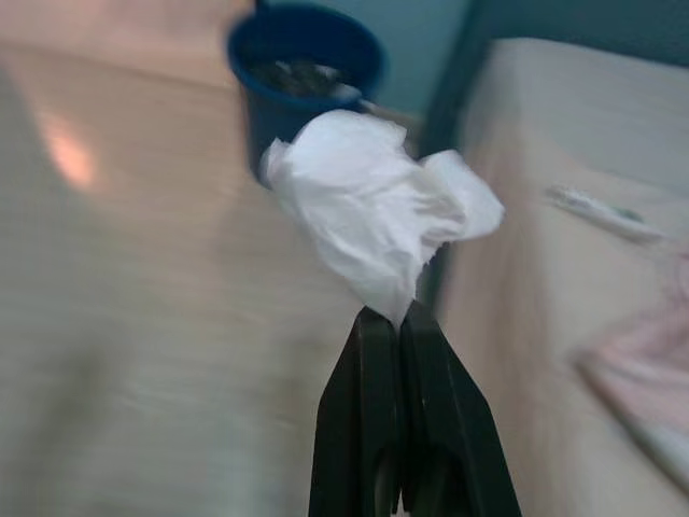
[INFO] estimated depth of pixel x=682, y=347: 348 mm.
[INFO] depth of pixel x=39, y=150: 882 mm.
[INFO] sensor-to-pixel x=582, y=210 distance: 436 mm.
